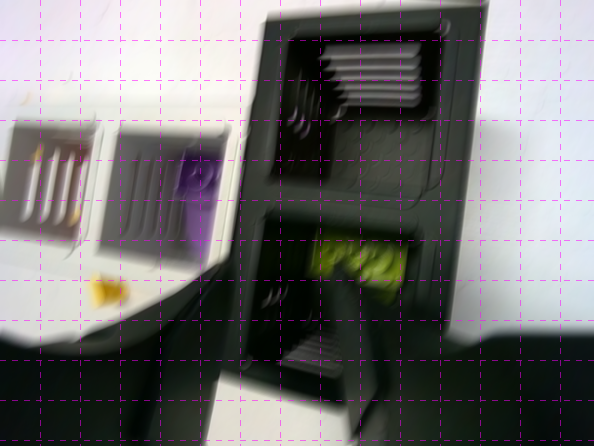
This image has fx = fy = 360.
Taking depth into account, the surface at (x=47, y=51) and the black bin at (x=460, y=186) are 490 mm apart.
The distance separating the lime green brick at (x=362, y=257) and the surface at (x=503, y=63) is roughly 182 mm.
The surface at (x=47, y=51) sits 422 mm from the camera.
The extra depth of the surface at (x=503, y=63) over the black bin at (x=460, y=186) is 116 mm.
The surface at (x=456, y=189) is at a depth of 154 mm.
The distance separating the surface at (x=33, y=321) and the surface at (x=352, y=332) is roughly 442 mm.
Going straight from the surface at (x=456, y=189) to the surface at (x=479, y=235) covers 134 mm.
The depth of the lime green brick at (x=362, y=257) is 251 mm.
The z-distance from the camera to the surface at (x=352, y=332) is 97 mm.
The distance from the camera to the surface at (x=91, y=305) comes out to 378 mm.
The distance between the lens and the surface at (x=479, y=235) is 268 mm.
